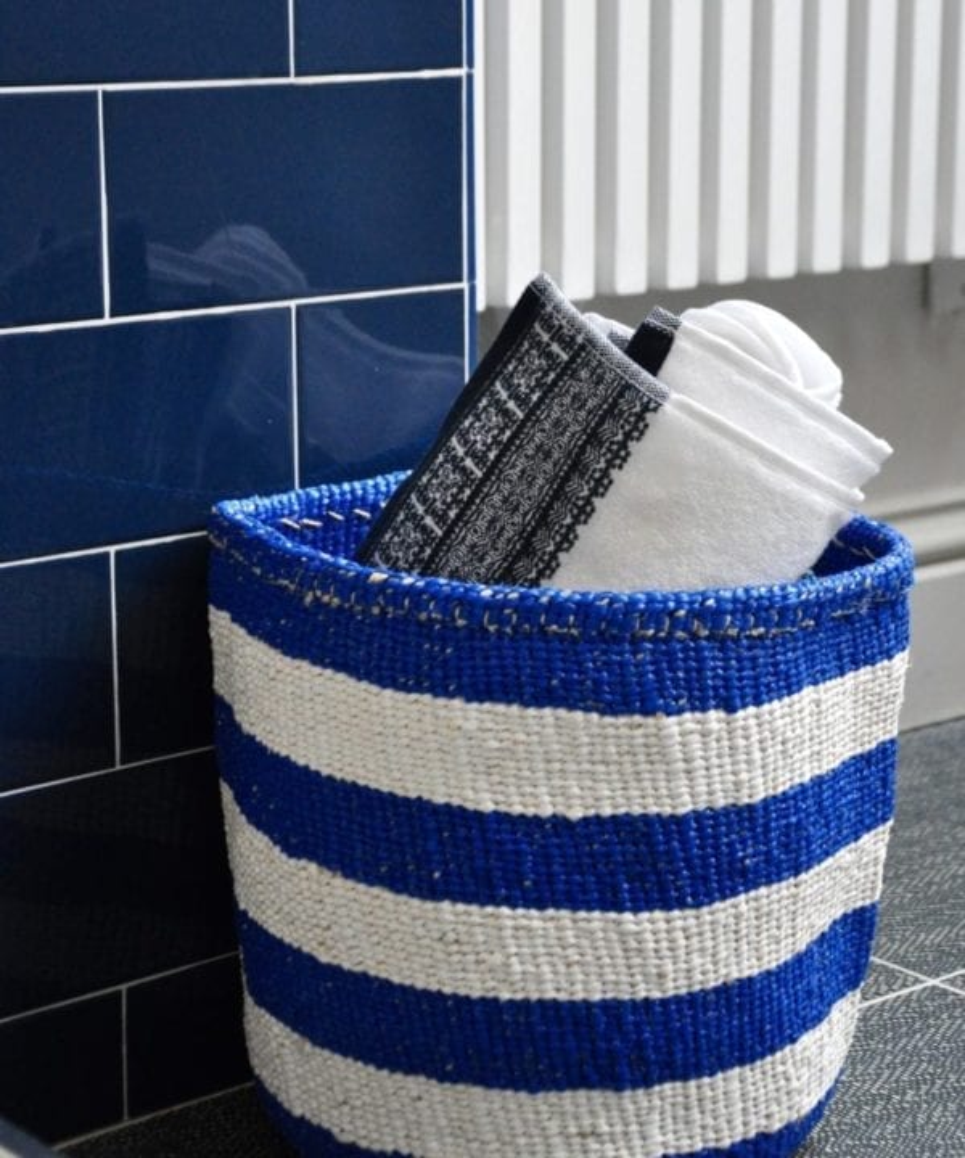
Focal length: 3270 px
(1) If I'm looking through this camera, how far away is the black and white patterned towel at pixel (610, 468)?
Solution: approx. 1.3 m
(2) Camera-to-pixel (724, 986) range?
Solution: approx. 1.3 m
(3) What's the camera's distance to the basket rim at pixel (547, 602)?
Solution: approx. 1.3 m
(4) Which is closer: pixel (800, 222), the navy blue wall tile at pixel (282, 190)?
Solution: the navy blue wall tile at pixel (282, 190)
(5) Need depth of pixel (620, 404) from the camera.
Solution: approx. 1.3 m
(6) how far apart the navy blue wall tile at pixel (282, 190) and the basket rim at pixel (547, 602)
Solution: approx. 0.3 m
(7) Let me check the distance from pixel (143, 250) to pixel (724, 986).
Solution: approx. 0.4 m
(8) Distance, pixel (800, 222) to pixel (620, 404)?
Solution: approx. 0.6 m
